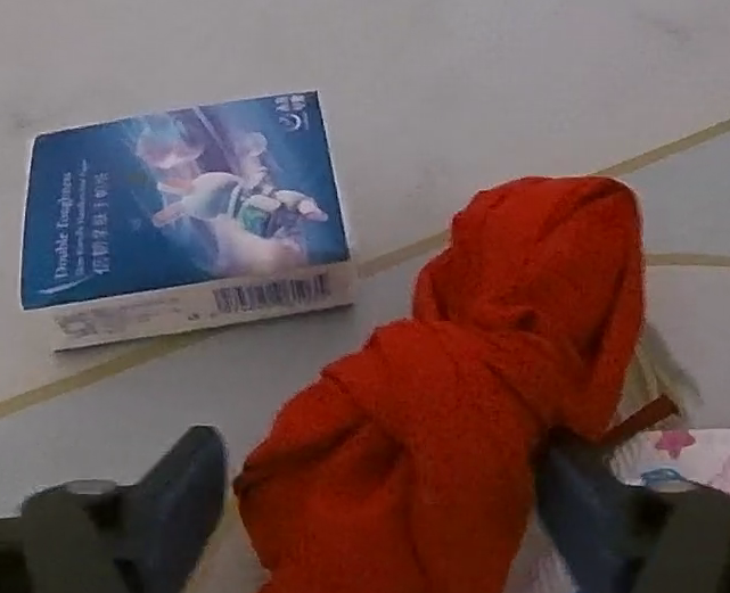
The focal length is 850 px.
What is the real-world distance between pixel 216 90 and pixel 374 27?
5.2 cm

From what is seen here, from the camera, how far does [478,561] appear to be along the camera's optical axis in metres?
0.133

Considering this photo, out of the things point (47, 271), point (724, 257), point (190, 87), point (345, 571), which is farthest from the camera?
point (190, 87)

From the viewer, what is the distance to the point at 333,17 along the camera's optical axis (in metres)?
0.253

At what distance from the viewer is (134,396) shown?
0.618 ft

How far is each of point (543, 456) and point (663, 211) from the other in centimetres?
10.4

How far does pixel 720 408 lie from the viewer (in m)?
0.184

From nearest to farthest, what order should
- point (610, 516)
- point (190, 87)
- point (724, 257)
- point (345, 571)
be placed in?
point (610, 516)
point (345, 571)
point (724, 257)
point (190, 87)

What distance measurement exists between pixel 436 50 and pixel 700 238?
0.095 m

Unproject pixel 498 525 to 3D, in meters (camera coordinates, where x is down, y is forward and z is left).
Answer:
(0.037, 0.132, -0.021)

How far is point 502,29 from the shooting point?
0.249 meters

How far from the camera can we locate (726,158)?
0.730 ft

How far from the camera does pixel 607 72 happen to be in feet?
0.786

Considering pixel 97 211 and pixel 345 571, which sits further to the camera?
pixel 97 211

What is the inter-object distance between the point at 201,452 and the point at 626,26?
0.196m

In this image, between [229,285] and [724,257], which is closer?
[229,285]

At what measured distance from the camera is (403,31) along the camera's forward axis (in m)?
0.249

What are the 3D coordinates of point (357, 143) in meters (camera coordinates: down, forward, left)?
(-0.041, 0.225, 0.002)

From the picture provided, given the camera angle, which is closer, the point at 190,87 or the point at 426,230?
the point at 426,230

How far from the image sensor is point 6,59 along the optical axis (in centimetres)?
24.7

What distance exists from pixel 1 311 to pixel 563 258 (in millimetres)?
136

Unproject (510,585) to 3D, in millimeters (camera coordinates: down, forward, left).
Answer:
(59, 164, -29)

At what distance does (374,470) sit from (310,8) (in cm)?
16.9
